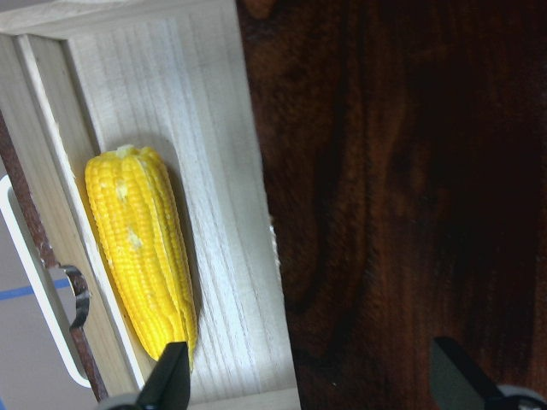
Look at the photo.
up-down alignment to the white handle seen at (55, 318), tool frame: 3.7 cm down
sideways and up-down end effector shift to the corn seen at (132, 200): 10.8 cm to the left and 5.0 cm up
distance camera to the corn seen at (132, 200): 26.2 cm
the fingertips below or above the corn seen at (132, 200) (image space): below
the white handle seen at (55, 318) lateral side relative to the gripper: left
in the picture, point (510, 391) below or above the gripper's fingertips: below
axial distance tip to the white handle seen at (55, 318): 12.0 cm
